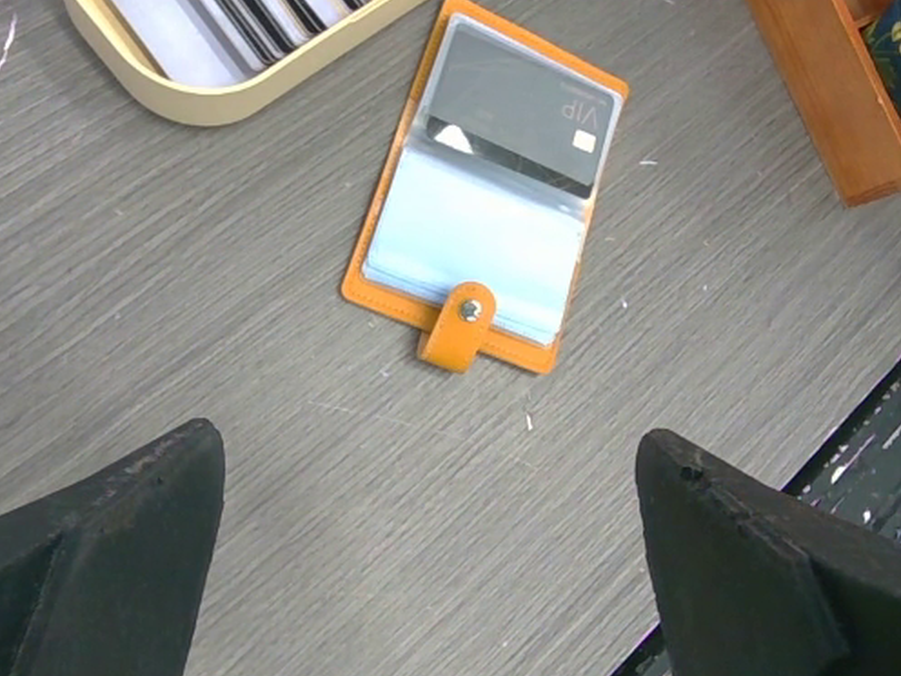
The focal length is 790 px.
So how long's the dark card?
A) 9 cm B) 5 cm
A
